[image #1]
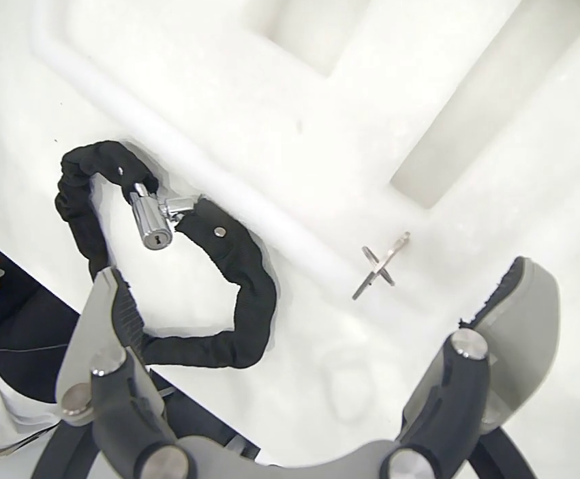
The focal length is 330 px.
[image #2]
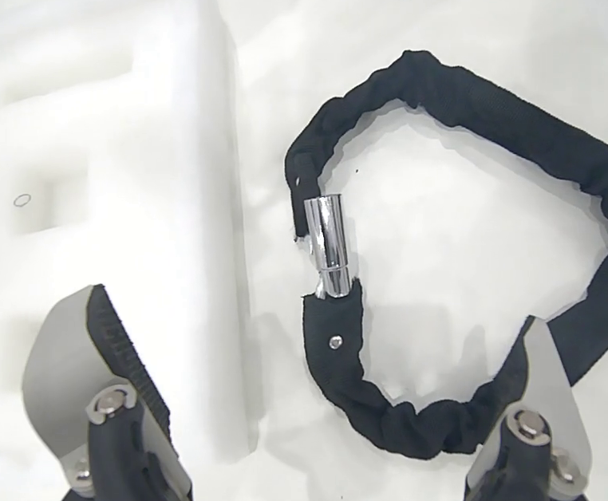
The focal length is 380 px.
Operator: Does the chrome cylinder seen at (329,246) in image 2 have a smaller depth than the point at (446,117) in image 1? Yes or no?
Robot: no
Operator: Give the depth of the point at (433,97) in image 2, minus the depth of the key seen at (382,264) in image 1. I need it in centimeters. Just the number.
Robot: 7.5
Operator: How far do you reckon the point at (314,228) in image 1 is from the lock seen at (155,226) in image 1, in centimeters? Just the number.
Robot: 10.9
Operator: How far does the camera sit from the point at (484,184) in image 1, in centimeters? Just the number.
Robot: 13.3
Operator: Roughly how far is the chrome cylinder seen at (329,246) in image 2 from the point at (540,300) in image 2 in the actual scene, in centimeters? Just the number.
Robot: 11.7
